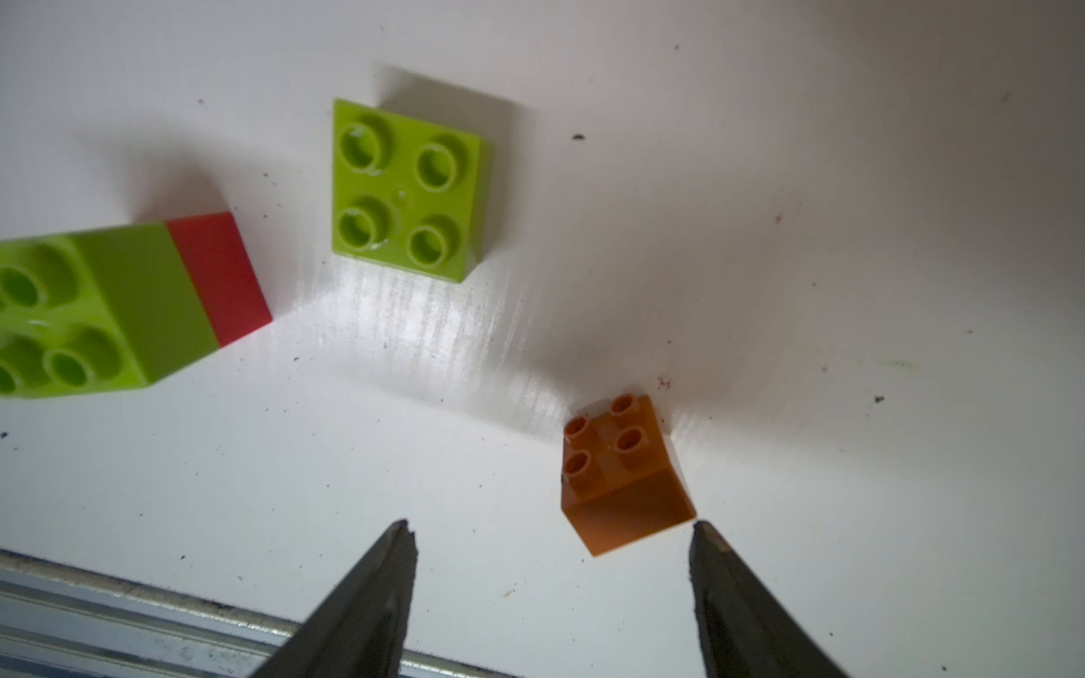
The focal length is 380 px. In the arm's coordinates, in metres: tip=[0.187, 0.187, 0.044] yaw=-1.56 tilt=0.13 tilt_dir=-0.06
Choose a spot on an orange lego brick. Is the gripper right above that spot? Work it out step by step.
Orange lego brick: at (625, 476)
Where the gripper would land: (550, 448)
Offset right in the image ≈ 0.019 m
Offset up in the image ≈ 0.015 m (measured parallel to the ground, though from here the point appears below the landing spot)
Image right, in the arm's axes = (cos(yaw), sin(yaw)) = (cos(-1.56), sin(-1.56)) = (0.011, -1.000)
Image up, in the arm's axes = (-sin(yaw), cos(yaw)) = (1.000, 0.011)
Move = offset right × image right + offset up × image up = 0.019 × (0.011, -1.000) + 0.015 × (1.000, 0.011) = (0.015, -0.019) m
Target = tip + move = (0.187, 0.187) + (0.015, -0.019) = (0.202, 0.168) m
Distance to move = √(0.015² + (-0.019)²) = 0.024 m
Lined up (within 0.02 m)? 0.024 ≥ 0.02, so no
